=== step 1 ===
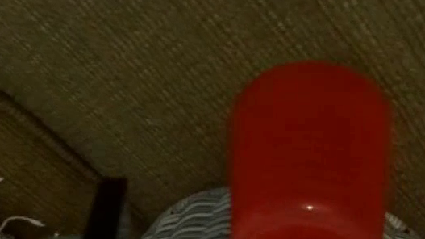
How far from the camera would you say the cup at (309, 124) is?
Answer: Roughly 24.7 cm.
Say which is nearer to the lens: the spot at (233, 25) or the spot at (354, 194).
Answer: The spot at (354, 194).
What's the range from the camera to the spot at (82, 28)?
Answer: Roughly 27.6 cm.
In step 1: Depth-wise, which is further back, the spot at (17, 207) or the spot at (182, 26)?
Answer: The spot at (17, 207).
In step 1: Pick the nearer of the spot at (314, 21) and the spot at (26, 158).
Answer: The spot at (314, 21).
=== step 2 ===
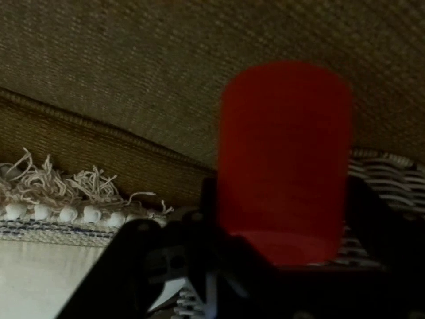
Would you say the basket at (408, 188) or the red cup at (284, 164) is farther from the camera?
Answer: The basket.
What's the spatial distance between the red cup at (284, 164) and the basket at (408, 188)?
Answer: Roughly 11.0 cm.
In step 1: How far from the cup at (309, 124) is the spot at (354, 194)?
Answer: Roughly 3.6 cm.
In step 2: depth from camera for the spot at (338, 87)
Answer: Roughly 14.3 cm.
